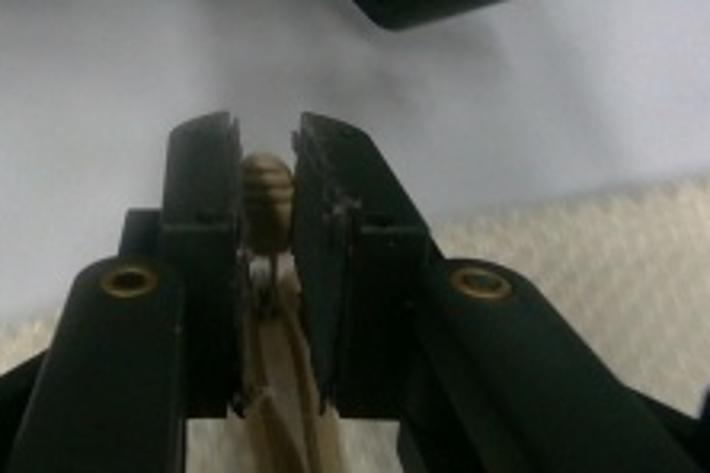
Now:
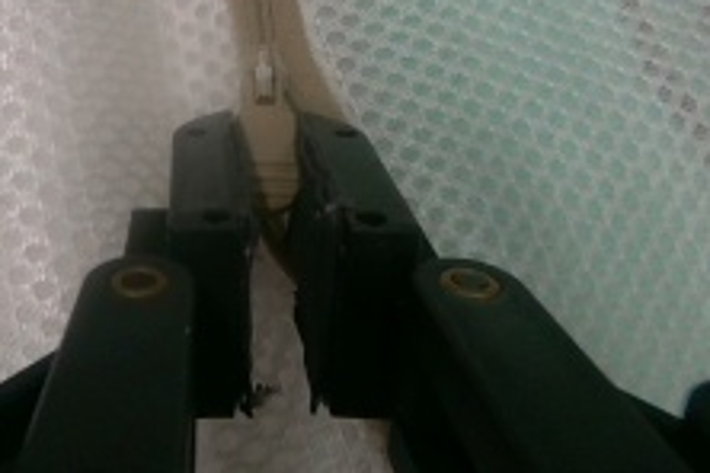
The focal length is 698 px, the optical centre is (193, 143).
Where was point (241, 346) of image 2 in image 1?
on the gripper
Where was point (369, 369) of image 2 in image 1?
on the gripper
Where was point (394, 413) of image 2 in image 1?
on the gripper
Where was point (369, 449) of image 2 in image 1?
moved
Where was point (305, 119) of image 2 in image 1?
on the gripper
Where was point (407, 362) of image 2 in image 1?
on the gripper
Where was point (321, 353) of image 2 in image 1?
on the gripper
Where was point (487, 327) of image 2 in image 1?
on the gripper
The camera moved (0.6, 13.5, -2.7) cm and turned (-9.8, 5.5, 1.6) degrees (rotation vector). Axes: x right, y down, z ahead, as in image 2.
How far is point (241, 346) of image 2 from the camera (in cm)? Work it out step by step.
Same point in image 1: it moves with the camera, so can't triangulate
Depth by eye ≈ 7.6 cm
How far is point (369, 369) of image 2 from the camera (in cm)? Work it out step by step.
Same point in image 1: it moves with the camera, so can't triangulate
Depth by eye ≈ 7.6 cm
